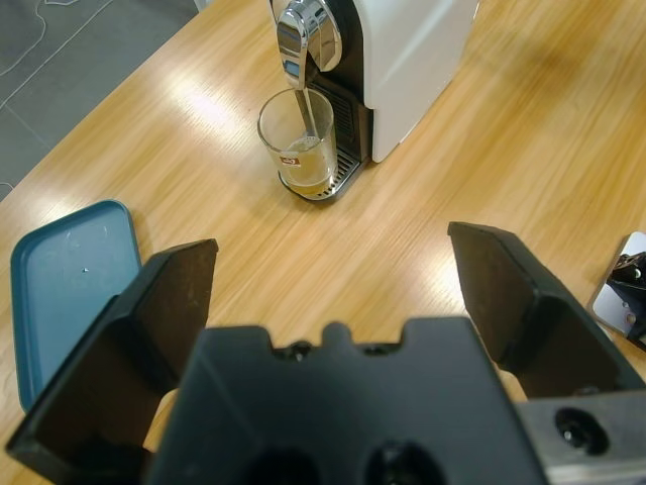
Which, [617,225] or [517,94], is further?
[517,94]

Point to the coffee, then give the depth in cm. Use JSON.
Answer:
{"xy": [308, 174], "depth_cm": 30.7}

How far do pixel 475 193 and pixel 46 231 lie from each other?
0.560 metres

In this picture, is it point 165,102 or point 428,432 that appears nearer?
point 428,432

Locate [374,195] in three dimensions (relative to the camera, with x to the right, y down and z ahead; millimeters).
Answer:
(55, -82, 368)

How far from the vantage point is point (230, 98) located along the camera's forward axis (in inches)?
17.09

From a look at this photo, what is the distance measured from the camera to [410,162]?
37.6 cm

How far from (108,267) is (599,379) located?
45.9 centimetres

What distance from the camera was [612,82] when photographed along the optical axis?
0.378 metres

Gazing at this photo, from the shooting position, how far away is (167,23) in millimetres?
1615

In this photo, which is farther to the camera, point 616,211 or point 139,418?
point 616,211

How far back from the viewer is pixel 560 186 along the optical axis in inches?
13.65

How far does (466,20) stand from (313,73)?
0.206 meters

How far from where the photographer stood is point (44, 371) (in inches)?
13.66

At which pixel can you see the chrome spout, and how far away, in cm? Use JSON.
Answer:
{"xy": [304, 36], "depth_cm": 21.5}

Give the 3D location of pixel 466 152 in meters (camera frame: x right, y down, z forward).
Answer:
(0.170, -0.136, 0.372)

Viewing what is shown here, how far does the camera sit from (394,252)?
1.135 ft

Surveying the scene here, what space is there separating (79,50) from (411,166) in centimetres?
226.5

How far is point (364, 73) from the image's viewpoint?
23.8 cm
